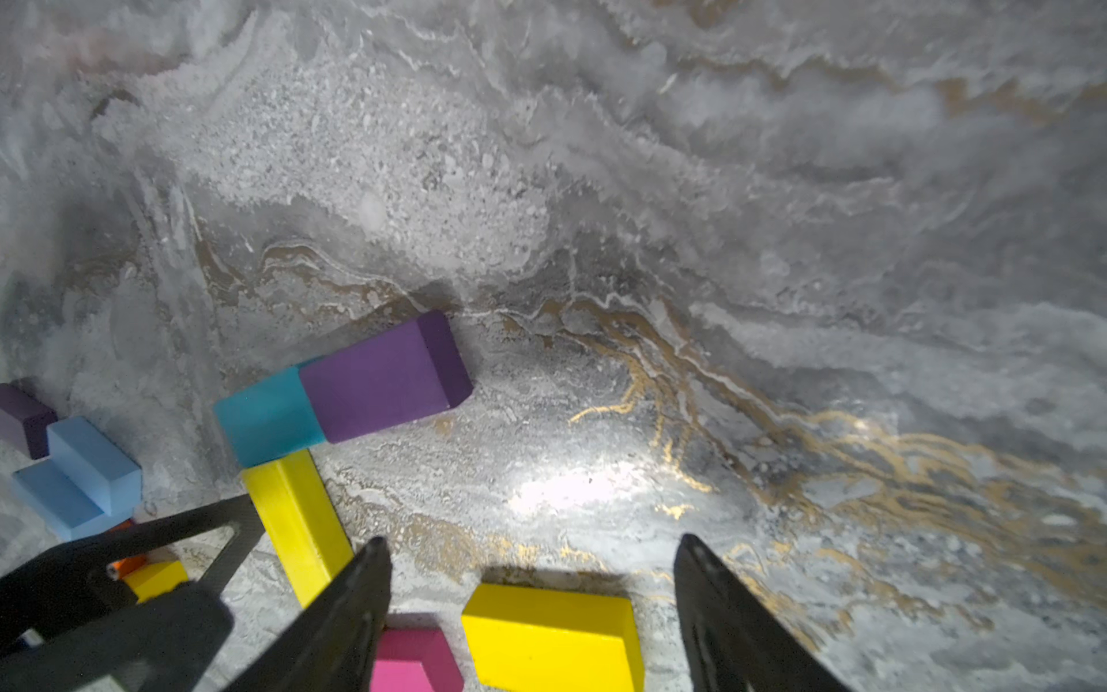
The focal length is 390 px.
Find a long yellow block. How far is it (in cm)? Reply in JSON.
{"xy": [296, 527], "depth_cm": 17.0}
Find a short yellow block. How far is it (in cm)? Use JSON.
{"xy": [551, 635], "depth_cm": 13.1}
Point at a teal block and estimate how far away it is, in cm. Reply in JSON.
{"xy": [268, 419], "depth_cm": 15.7}
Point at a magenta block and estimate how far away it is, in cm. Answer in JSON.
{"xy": [414, 659], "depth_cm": 16.3}
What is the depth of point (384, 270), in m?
0.140
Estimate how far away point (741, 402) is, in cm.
10.8
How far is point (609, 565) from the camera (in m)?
0.134
